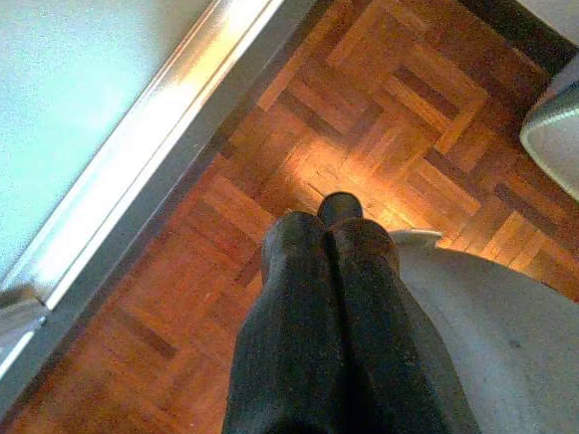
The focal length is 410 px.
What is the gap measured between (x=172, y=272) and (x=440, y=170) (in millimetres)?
452

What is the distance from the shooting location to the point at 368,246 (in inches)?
3.12

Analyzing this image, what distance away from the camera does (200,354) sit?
0.642 m

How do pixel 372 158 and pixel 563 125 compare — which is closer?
pixel 563 125

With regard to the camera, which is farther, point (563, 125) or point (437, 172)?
point (437, 172)

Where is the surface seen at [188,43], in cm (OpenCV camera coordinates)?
(-13.4, -23.2, 54.1)

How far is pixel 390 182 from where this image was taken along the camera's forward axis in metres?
0.639

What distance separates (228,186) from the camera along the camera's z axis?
0.635 m

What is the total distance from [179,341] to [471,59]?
0.637 meters

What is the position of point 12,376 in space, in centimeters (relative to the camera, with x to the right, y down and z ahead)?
(-41.0, 23.7, 60.6)

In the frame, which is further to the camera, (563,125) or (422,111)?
(422,111)

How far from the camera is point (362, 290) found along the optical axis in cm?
6.7

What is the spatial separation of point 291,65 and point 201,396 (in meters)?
0.543

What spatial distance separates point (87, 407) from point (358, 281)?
73.8cm

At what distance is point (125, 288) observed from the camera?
2.106ft

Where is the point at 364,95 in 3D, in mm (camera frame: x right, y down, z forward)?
(118, -193, 638)

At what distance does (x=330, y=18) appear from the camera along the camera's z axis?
63.0 centimetres

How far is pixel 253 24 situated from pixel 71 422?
680 mm

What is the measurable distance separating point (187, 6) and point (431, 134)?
398 mm

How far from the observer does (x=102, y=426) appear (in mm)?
657

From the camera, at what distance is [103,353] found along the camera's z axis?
0.647 metres
